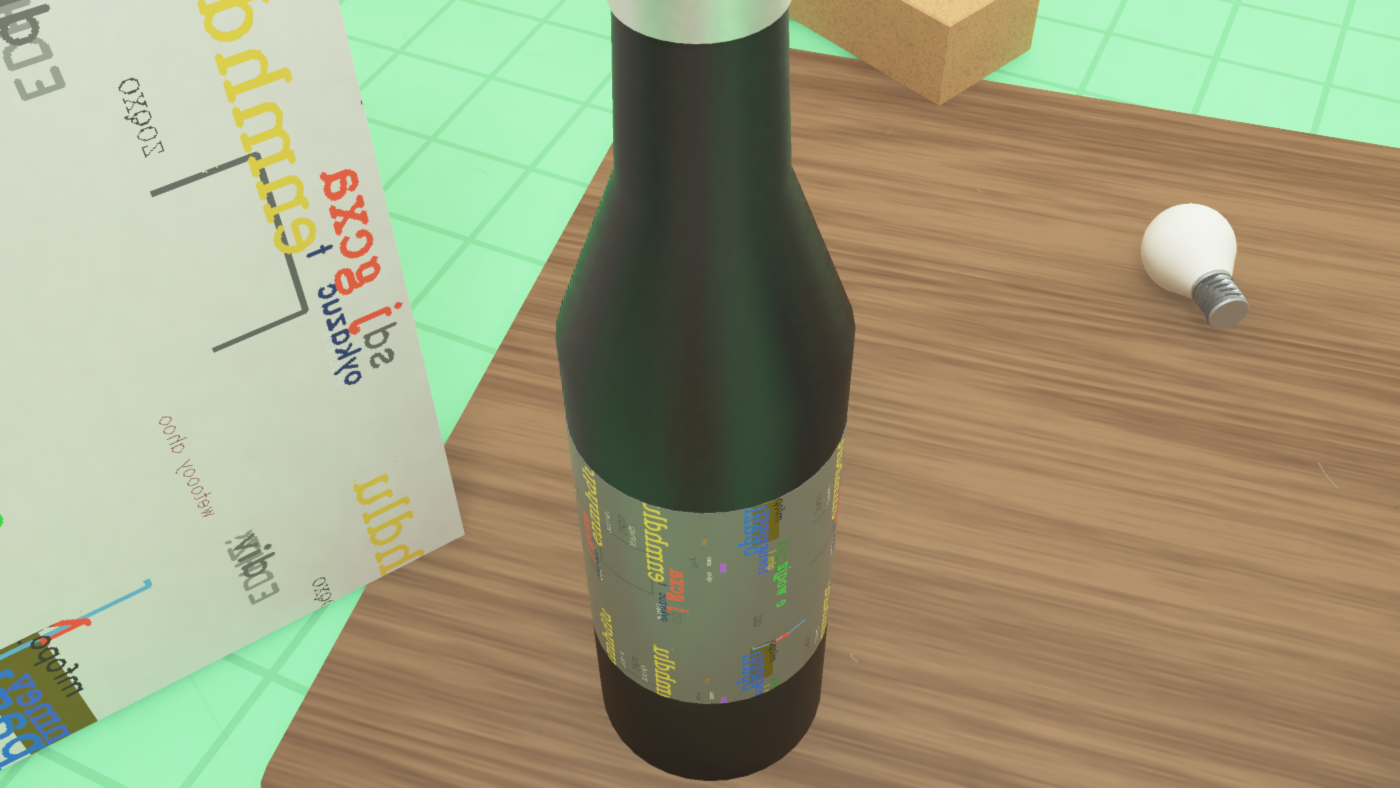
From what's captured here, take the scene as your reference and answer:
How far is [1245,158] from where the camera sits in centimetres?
52.9

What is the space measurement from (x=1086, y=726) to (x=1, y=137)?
291mm

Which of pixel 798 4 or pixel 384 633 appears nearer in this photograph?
pixel 384 633

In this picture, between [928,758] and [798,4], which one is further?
[798,4]

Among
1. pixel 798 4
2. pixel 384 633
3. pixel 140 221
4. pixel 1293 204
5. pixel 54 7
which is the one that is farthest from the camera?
pixel 798 4

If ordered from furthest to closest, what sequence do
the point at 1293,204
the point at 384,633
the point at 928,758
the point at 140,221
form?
the point at 1293,204 → the point at 384,633 → the point at 928,758 → the point at 140,221

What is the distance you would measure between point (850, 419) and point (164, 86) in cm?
24.0

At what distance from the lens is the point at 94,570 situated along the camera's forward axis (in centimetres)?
34.3

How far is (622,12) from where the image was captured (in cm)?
21.8

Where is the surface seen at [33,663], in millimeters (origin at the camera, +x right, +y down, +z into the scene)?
(-166, 67, 351)

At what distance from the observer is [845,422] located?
292 millimetres

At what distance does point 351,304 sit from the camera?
335 mm

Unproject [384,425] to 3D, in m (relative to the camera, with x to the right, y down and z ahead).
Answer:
(-0.083, 0.008, 0.368)

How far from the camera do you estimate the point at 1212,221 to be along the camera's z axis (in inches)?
18.18

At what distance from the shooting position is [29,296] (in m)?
0.28

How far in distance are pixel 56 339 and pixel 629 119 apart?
0.468ft

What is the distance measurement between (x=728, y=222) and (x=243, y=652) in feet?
0.75

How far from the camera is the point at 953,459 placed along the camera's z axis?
43.5 cm

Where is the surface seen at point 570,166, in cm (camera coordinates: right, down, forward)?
(-4.9, -8.7, 53.6)

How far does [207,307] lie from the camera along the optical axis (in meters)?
0.31

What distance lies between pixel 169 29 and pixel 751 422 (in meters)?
0.13

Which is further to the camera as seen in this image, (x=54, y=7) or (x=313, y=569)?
(x=313, y=569)

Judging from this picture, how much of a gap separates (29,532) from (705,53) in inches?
8.13
